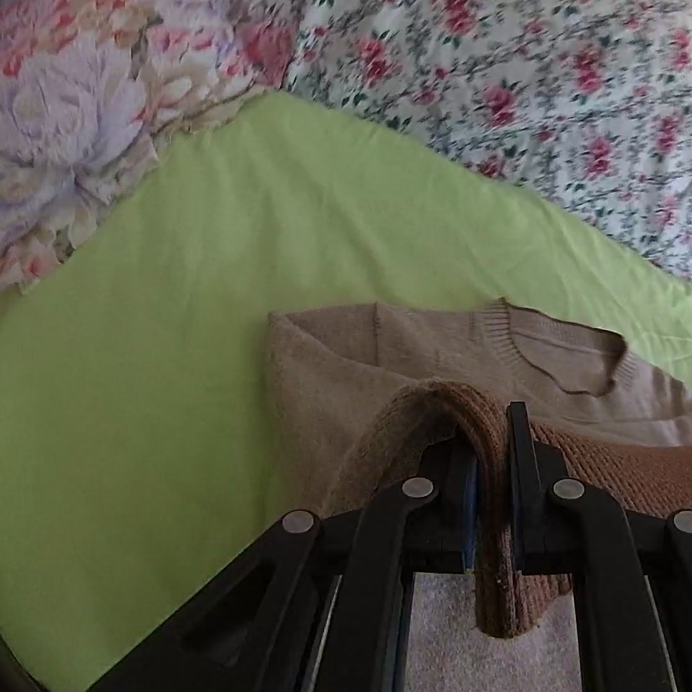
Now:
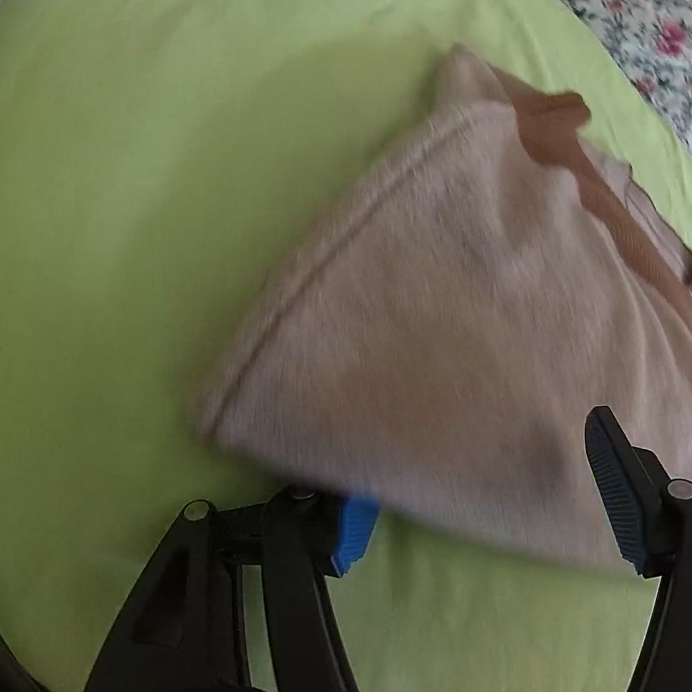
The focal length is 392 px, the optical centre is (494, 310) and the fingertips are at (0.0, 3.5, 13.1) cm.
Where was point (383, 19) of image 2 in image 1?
[191, 324]
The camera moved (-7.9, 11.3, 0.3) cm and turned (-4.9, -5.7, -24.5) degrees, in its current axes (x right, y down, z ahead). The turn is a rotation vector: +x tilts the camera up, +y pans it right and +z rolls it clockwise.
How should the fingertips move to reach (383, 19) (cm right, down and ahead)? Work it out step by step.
Match in image 1: (191, 324)
Lens distortion: too large to triangulate
Depth ≈ 20.4 cm
Right of the camera ≈ -7.5 cm
Down from the camera ≈ -19.7 cm
Offset = (right, down, depth) − fingertips = (-7.5, -19.7, 20.4) − (0.0, 3.5, 13.1) = (-7.5, -23.2, 7.3) cm
If I closed now, would that point be between the fingertips? no
